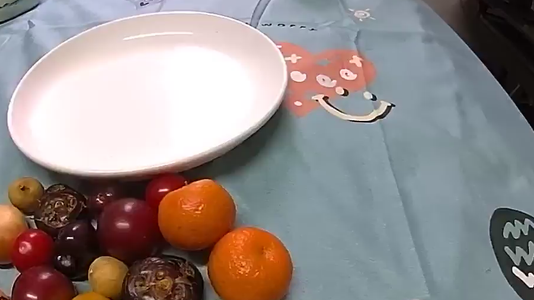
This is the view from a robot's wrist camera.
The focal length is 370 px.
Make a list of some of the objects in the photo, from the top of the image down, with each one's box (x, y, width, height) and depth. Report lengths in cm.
1. white oval plate: [7, 12, 280, 165], 32.3 cm
2. red cherry tomato: [145, 174, 42, 36], 23.1 cm
3. red cherry tomato: [11, 229, 44, 43], 19.6 cm

